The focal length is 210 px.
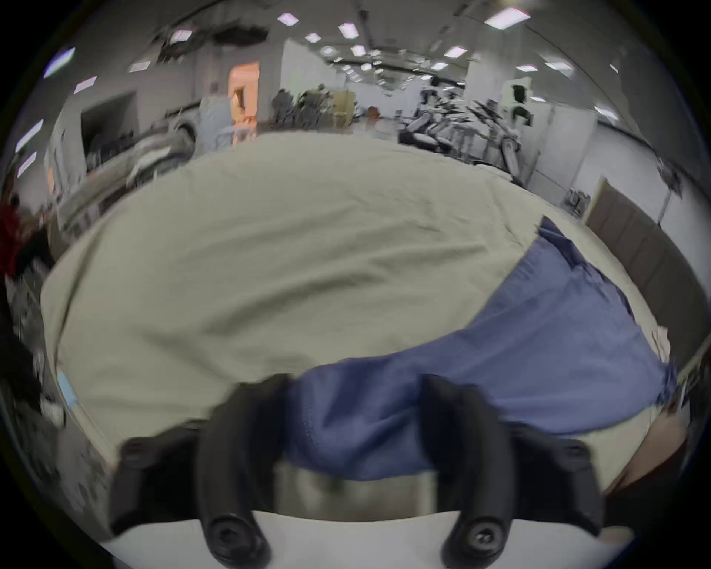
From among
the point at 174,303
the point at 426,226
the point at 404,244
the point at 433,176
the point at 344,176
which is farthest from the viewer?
the point at 433,176

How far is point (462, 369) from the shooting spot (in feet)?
0.451

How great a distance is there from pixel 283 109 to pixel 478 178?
6.636m

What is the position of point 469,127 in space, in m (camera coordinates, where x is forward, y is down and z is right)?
(2.731, -2.853, 2.043)

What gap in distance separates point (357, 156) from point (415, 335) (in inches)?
20.06

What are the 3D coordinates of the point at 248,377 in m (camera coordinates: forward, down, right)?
(0.110, 0.057, -0.066)

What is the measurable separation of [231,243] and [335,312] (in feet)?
0.446

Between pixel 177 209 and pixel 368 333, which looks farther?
pixel 177 209

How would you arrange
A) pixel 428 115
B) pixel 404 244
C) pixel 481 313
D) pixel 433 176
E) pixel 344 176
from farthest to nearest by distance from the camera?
pixel 428 115 > pixel 433 176 > pixel 344 176 > pixel 404 244 > pixel 481 313

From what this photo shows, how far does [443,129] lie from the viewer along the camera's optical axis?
12.410 ft

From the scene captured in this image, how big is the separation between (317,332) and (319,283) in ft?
0.143

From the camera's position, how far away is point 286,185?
0.987 ft

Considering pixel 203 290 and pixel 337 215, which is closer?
pixel 203 290

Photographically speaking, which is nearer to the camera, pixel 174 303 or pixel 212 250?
pixel 174 303

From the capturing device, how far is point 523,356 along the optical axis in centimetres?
14.7

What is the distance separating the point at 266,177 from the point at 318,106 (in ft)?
21.704

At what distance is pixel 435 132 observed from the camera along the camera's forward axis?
3859 mm

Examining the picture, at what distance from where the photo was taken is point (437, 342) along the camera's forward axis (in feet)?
0.478

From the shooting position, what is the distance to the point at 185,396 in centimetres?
9.0

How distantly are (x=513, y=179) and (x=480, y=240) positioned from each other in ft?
9.041

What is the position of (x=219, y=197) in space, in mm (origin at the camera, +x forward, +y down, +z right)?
(264, -137, -212)

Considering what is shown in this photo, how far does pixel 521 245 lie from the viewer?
260mm

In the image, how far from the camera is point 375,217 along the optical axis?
24.4cm
